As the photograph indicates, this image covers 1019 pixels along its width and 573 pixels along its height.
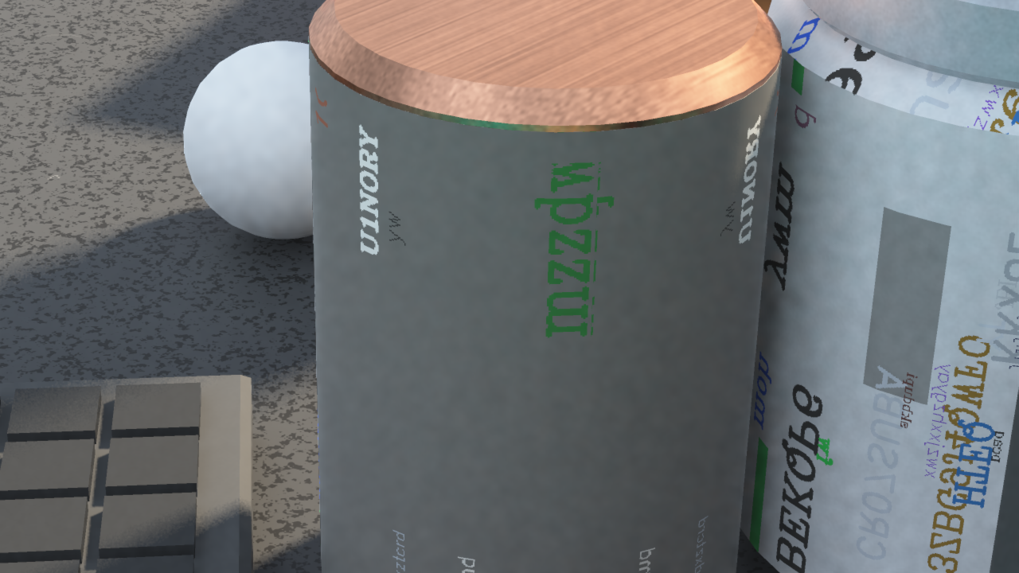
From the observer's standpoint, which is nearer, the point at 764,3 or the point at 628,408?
the point at 628,408

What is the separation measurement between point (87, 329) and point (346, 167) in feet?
0.518

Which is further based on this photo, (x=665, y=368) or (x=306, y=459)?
(x=306, y=459)

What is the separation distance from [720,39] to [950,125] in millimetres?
37

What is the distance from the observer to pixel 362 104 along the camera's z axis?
311 millimetres

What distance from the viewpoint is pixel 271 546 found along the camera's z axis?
39.0 cm

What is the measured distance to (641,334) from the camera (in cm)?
32.0

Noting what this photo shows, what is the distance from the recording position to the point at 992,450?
34.1cm

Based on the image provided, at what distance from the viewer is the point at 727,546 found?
14.14 inches

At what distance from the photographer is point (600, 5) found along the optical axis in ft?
1.088

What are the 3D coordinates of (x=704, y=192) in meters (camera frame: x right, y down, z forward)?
(0.029, -0.014, 0.314)

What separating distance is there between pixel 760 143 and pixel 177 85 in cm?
28.9

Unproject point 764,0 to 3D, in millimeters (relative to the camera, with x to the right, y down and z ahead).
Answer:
(71, -80, 590)

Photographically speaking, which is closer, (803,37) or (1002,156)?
(1002,156)

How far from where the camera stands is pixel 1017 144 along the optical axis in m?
0.316

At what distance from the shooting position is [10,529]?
0.364 meters

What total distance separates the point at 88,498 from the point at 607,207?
12.3cm

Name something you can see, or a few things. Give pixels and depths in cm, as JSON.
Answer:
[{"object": "ball", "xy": [255, 140], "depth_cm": 47.1}]
